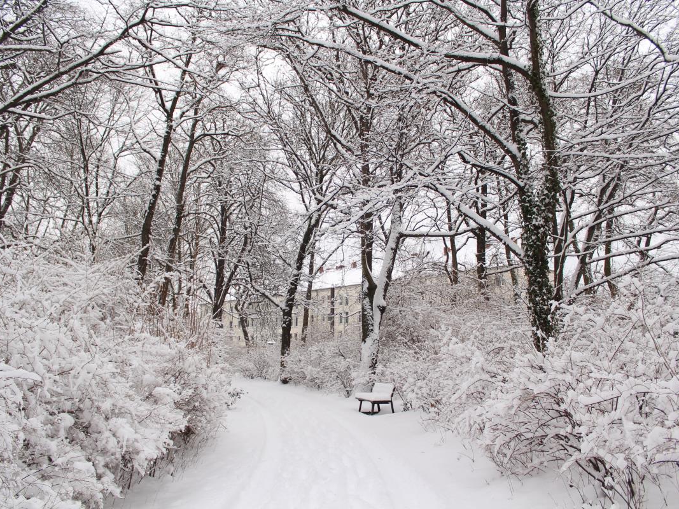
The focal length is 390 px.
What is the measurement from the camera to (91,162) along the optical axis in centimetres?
1393

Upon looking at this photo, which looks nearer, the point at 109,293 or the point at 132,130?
the point at 109,293

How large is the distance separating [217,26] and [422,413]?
8.17 m

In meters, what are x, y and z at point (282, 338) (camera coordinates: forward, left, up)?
(17.12, 2.56, -3.75)

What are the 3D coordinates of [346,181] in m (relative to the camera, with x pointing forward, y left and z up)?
(8.32, -0.15, 1.57)

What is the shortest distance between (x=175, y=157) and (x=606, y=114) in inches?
664

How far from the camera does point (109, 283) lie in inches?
176

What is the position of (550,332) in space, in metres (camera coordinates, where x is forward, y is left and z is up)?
(5.25, -2.83, -1.05)

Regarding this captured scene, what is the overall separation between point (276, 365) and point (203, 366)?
13516mm

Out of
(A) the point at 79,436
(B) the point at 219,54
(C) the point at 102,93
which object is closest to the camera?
(A) the point at 79,436

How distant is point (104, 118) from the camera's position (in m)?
15.3

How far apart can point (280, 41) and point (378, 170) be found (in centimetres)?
583

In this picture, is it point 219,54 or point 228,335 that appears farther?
point 228,335

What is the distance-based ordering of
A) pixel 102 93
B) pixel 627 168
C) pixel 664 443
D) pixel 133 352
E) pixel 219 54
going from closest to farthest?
pixel 664 443
pixel 133 352
pixel 627 168
pixel 219 54
pixel 102 93

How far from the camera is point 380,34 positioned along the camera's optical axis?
9.24 metres

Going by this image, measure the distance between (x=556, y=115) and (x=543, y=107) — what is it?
2.12ft

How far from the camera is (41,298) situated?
3256 mm

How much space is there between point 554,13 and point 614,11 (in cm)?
87

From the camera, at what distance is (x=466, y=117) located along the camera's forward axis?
615 centimetres

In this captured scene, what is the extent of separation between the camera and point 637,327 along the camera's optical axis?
3.55 m

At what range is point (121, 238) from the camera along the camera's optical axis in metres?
12.7

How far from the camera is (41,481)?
245cm

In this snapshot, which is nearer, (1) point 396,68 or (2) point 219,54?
(1) point 396,68
